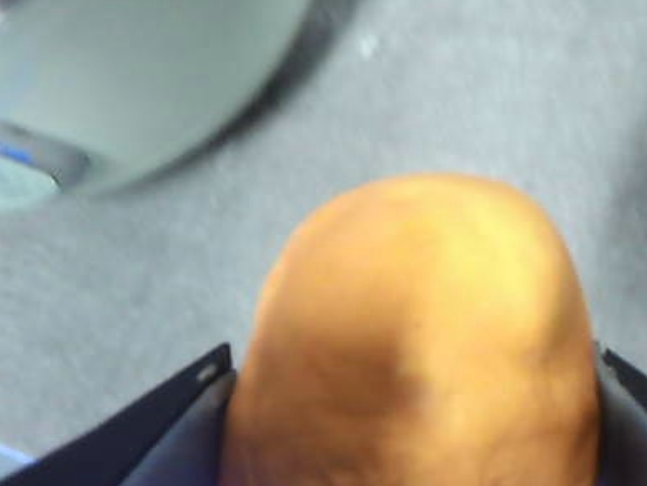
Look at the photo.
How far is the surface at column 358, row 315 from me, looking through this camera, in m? 0.100m
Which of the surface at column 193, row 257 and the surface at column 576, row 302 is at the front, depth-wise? the surface at column 576, row 302
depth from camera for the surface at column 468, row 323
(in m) 0.097m
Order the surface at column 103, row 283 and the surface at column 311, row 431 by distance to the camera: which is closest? the surface at column 311, row 431
